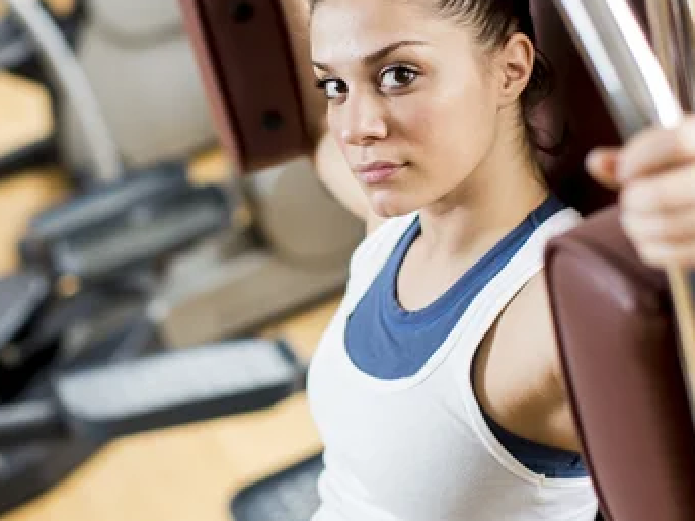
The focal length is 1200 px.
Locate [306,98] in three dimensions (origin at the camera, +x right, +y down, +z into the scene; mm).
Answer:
(-42, -168, 1242)

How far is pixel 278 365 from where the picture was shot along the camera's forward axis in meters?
1.69

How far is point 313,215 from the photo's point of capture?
9.03 feet

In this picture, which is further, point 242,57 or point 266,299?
point 266,299

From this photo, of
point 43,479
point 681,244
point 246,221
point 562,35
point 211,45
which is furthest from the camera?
point 246,221

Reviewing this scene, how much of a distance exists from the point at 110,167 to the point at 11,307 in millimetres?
521

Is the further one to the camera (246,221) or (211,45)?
(246,221)

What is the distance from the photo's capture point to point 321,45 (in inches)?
36.1

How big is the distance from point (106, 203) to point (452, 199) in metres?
1.99

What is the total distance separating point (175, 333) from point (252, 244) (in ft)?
0.95

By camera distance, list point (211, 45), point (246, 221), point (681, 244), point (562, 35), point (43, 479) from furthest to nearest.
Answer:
1. point (246, 221)
2. point (43, 479)
3. point (211, 45)
4. point (562, 35)
5. point (681, 244)

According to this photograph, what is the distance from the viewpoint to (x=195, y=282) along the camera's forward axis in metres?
2.78

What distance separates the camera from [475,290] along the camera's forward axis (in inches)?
37.1

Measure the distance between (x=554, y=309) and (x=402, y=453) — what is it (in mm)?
360

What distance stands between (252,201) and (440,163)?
74.2 inches

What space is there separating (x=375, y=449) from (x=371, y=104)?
0.30m

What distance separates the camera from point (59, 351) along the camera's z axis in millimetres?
2755

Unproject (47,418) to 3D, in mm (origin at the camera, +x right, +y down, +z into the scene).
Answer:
(-423, 223, 1682)

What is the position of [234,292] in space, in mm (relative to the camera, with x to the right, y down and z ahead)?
(-263, 75, 2786)

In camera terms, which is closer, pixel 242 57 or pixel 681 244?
pixel 681 244

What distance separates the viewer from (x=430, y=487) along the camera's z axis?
97 cm

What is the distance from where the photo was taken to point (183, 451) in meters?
2.54

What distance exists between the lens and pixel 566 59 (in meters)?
0.96
